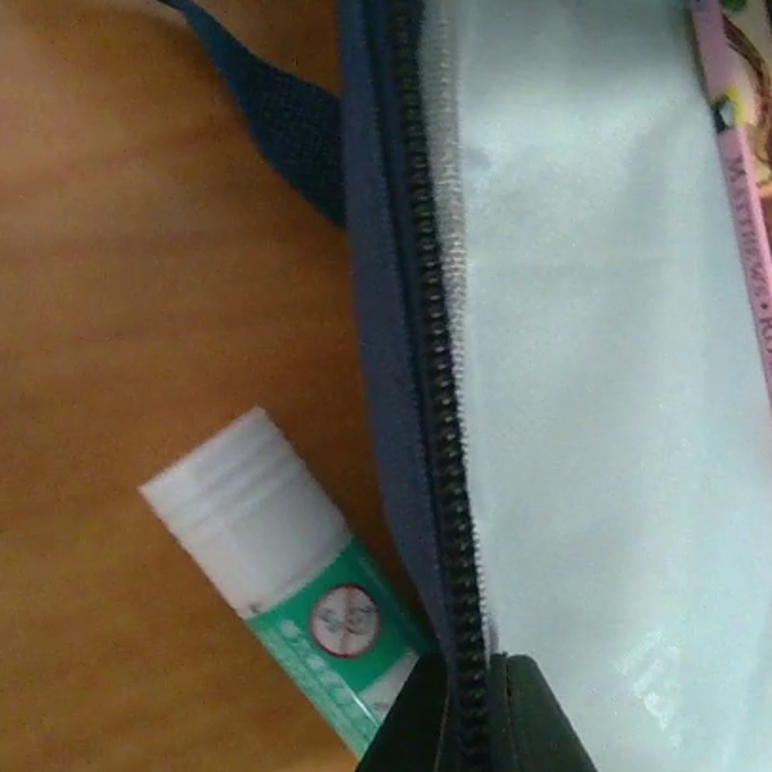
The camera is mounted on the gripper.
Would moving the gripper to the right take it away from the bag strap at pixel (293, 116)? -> yes
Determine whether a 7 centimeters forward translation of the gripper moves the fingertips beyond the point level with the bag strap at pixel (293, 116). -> yes
